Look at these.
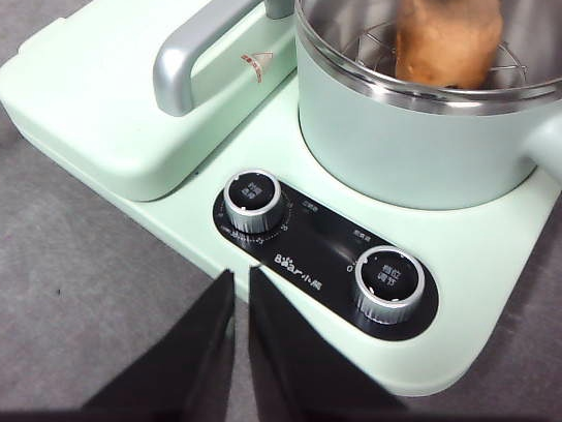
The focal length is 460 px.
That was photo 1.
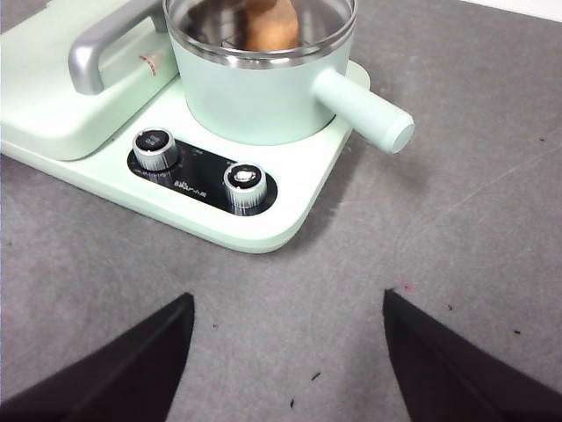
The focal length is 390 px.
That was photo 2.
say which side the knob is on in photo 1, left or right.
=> Right
